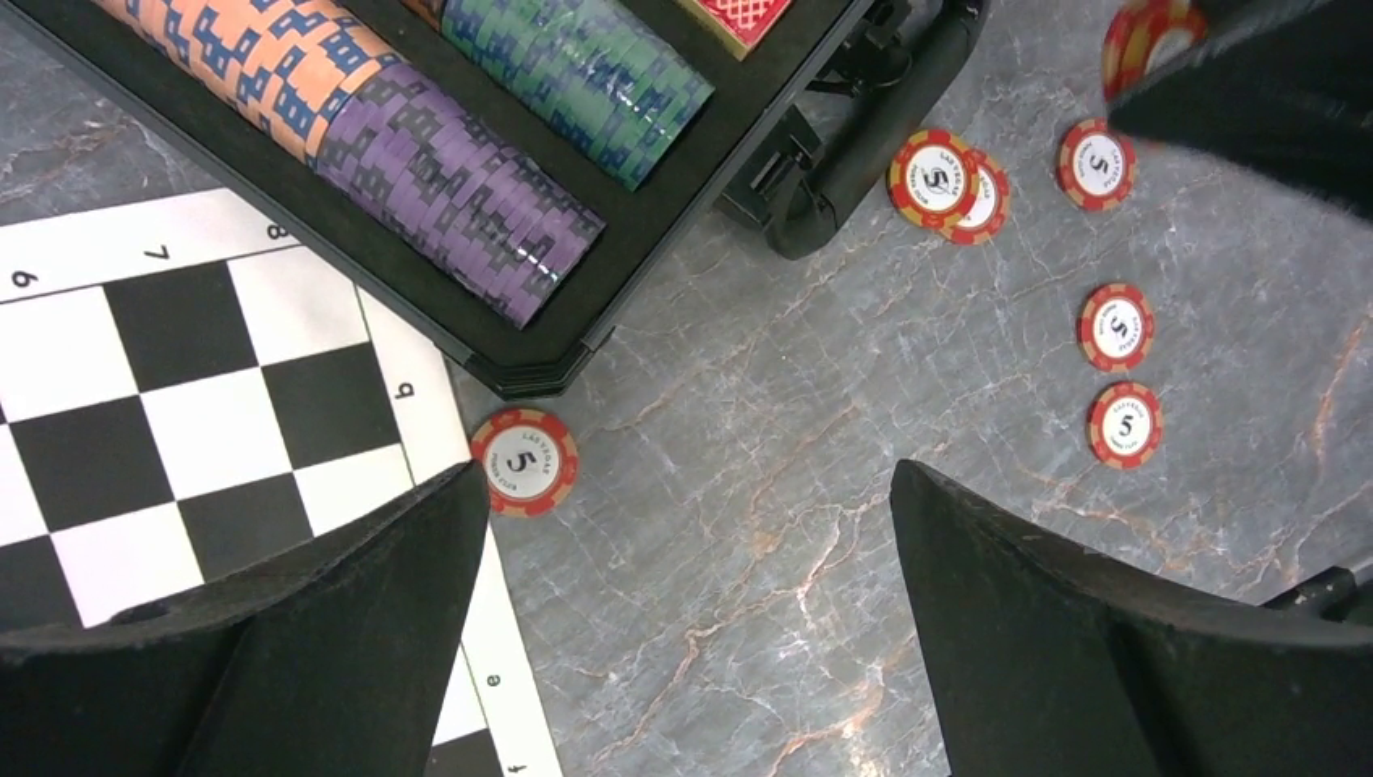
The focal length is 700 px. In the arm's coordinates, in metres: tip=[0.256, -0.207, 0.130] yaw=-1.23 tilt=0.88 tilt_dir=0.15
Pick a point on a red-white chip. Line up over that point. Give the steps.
Red-white chip: pixel (1098, 162)
Where the gripper would land: (619, 434)
Error right in the image ≈ 0.211 m
Error up in the image ≈ 0.115 m
Image right, in the arm's axes = (cos(yaw), sin(yaw)) = (cos(-1.23), sin(-1.23)) = (0.334, -0.942)
Image up, in the arm's axes = (-sin(yaw), cos(yaw)) = (0.942, 0.334)
Move = error right × image right + error up × image up = 0.211 × (0.334, -0.942) + 0.115 × (0.942, 0.334) = (0.179, -0.160) m
Goal = tip + move = (0.256, -0.207) + (0.179, -0.160) = (0.435, -0.367) m
Length of the move = √(0.179² + (-0.160)²) = 0.240 m
Lined up before moving (within 0.02 m)? 0.240 ≥ 0.02, so no
